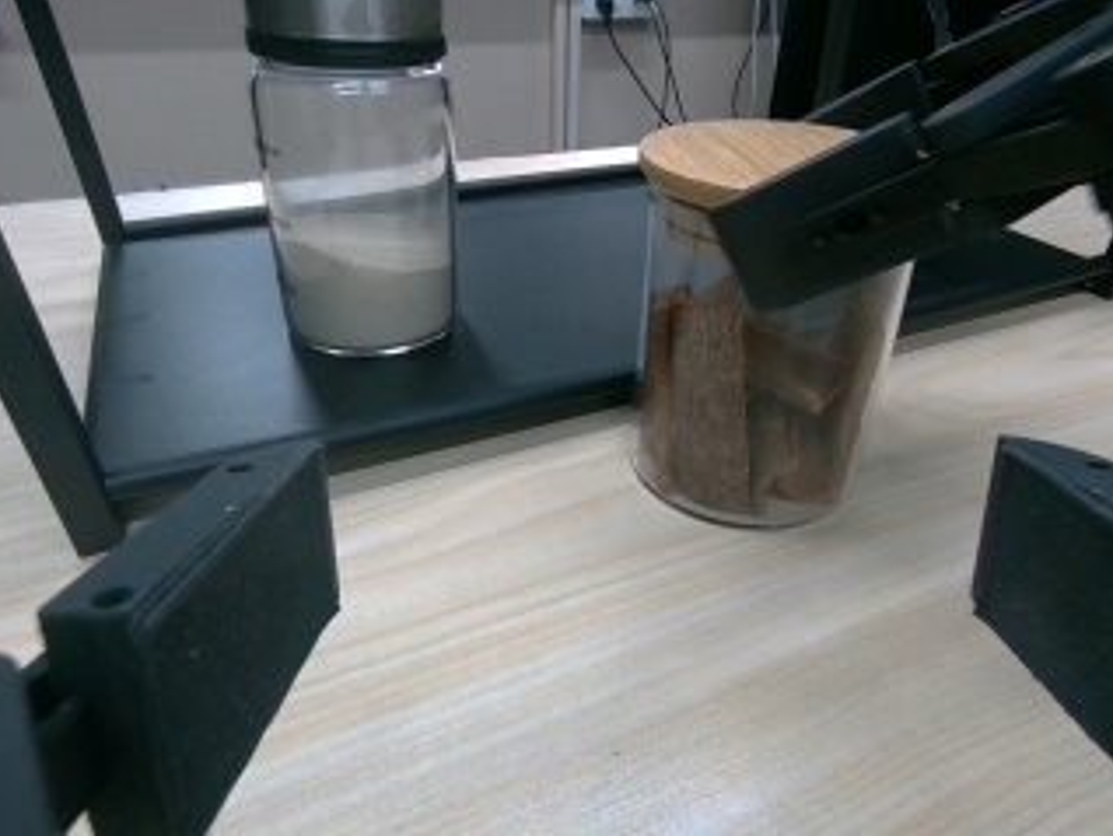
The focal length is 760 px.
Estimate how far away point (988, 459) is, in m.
0.226
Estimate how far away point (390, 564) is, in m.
0.183
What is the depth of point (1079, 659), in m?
0.071
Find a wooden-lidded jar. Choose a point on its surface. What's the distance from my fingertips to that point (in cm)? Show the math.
Where the fingertips would meet: at (659, 467), depth ≈ 11.4 cm
Wooden-lidded jar: at (757, 379), depth ≈ 17.5 cm
Forward = object depth − fingertip depth = 17.5 − 11.4 = 6.1 cm
Right of the fingertips ≈ 2.8 cm
Down from the fingertips ≈ -1.6 cm
Total distance = √(forward² + right² + down²) = √(6.1² + 2.8² + (-1.6)²) = 6.9 cm
